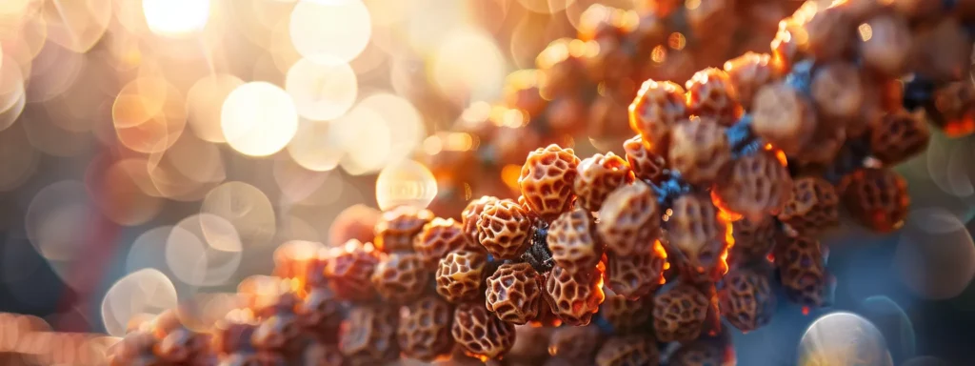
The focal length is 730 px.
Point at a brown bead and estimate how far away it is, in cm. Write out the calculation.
Location: (698, 238)
Edge pixels: (689, 194), (706, 281)
Span in pixels = √((706 - 689)² + (281 - 194)²) = 89 px
Actual span ≈ 1.1 cm
Depth = focal length × actual span / span in pixels = 730 × 1.1 / 89 = 9.0 cm
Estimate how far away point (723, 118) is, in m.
0.09
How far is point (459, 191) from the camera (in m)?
0.13
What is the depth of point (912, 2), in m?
0.09
